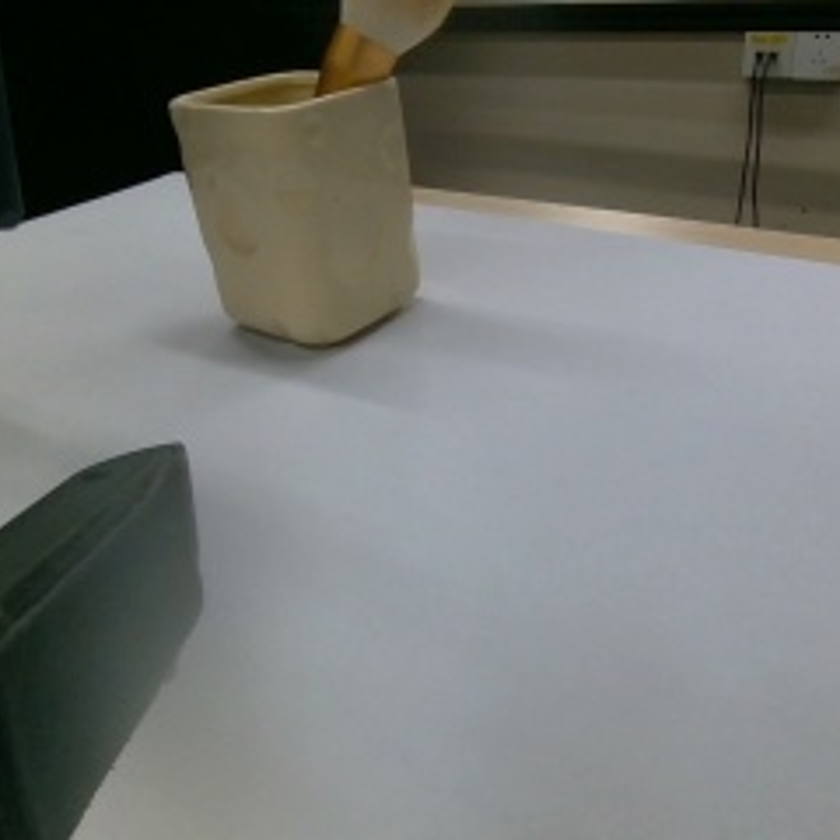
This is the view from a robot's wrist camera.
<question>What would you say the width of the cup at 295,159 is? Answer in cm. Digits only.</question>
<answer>9.7</answer>
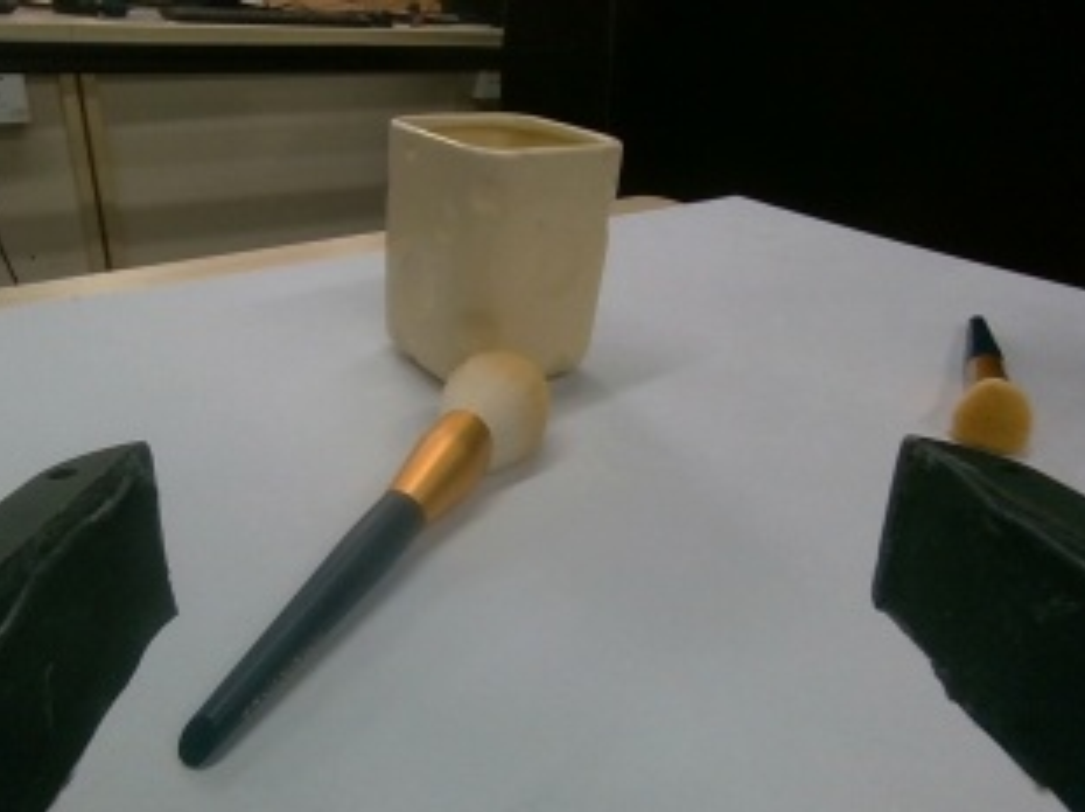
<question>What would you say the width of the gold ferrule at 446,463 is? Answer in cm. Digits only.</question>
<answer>2.3</answer>
